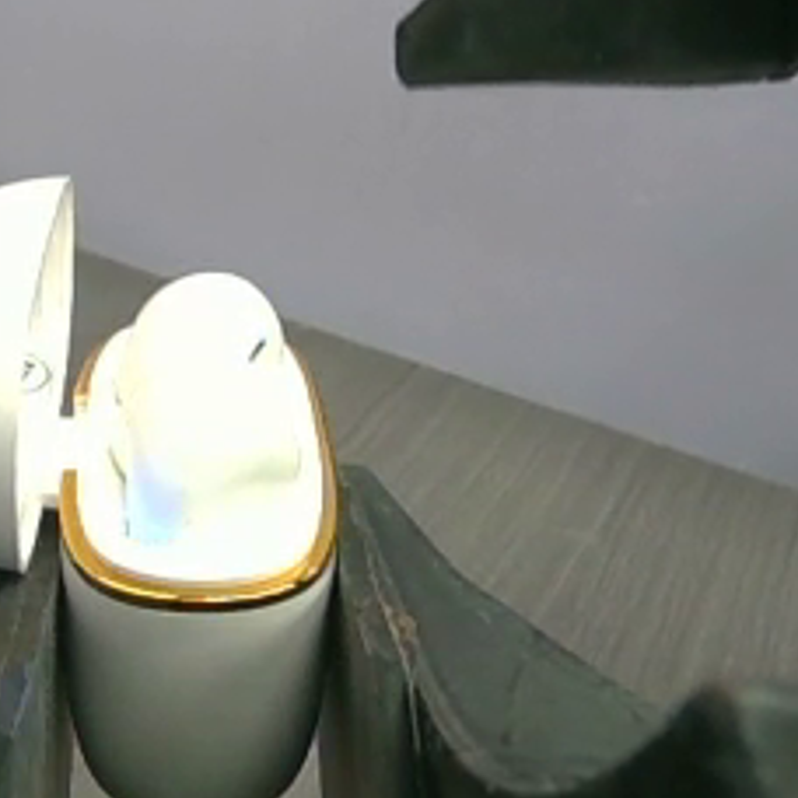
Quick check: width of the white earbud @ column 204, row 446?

1.6cm wide.

